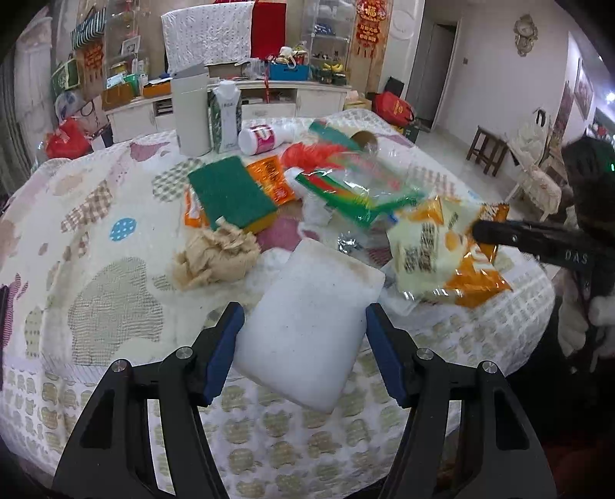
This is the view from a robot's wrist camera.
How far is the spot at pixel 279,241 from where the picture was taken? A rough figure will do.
~24 cm
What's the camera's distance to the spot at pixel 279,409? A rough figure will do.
~13 cm
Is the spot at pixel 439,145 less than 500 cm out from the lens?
yes
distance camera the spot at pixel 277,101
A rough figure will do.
~160 cm
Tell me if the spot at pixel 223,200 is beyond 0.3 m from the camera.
no
